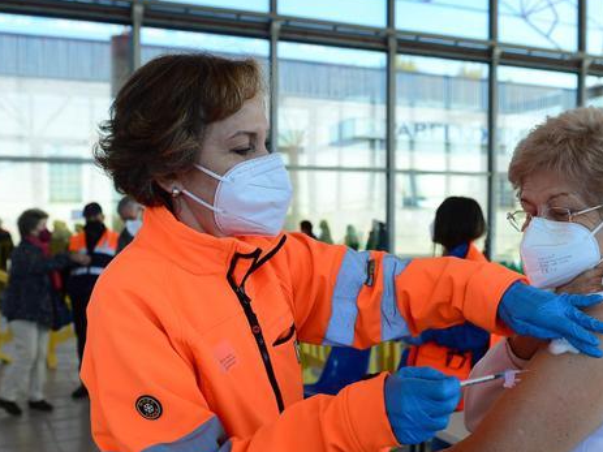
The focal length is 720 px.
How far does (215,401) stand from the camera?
1.04 metres

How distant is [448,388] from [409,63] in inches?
375

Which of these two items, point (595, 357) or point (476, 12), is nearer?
point (595, 357)

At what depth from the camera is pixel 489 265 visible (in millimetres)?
1324

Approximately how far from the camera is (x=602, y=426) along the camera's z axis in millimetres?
1117

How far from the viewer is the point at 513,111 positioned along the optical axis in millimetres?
10525

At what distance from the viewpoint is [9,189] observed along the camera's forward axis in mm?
8455

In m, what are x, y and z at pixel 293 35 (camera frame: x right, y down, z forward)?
(-0.09, -2.45, 9.43)

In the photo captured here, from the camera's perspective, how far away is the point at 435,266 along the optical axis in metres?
1.38

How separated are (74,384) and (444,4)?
22.9 feet

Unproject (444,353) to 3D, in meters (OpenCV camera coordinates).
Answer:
(0.63, 0.56, 3.13)

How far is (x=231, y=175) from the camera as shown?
3.95 ft

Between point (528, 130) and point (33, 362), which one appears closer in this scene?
point (528, 130)

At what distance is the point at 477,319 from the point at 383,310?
0.60 feet

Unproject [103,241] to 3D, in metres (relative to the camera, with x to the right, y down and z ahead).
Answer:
(-1.59, 0.13, 5.85)

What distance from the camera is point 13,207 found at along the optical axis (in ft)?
27.9

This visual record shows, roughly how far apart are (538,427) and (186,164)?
69 centimetres

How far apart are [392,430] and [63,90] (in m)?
8.56

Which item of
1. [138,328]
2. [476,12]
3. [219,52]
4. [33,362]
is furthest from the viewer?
[476,12]

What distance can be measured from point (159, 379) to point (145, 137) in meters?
0.40

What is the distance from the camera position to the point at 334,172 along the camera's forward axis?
31.6ft

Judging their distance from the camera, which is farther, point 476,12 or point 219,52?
point 476,12

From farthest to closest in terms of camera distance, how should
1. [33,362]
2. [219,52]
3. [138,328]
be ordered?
[33,362] → [219,52] → [138,328]
